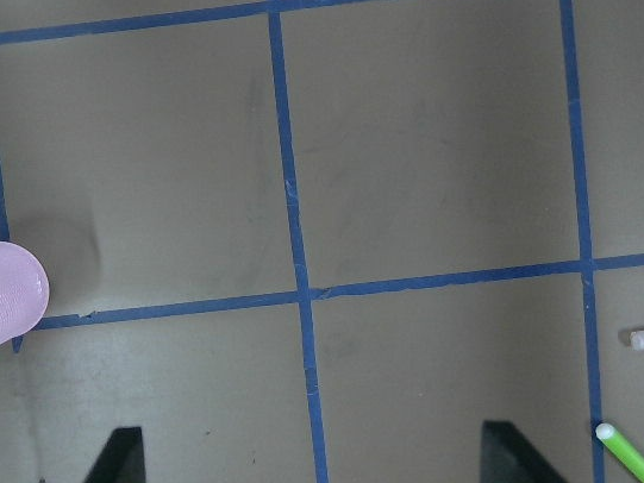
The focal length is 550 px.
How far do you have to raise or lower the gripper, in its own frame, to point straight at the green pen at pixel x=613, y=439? Down: 14.4 cm.
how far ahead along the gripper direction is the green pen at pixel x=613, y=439 28.5 cm.
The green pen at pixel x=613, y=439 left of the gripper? No.
